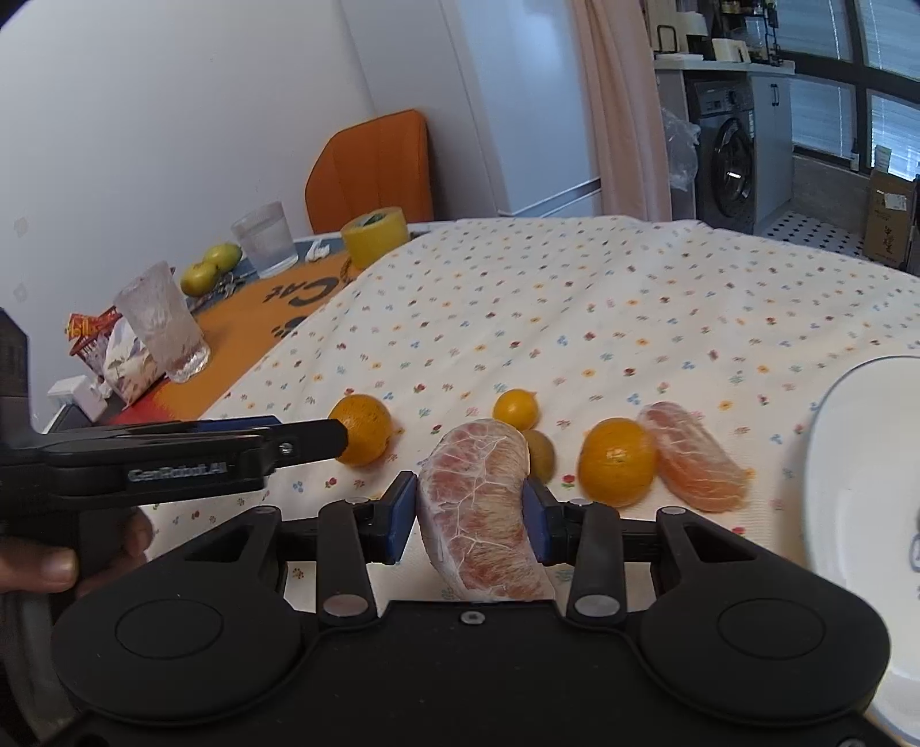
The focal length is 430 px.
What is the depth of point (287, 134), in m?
1.011
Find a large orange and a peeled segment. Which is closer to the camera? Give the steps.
Large orange: pixel (618, 450), depth ≈ 17.4 cm
Peeled segment: pixel (471, 481), depth ≈ 12.5 cm
Depths: 12.5 < 17.4
Closer to the camera: peeled segment
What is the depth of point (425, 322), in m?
0.353
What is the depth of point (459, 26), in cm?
66.4
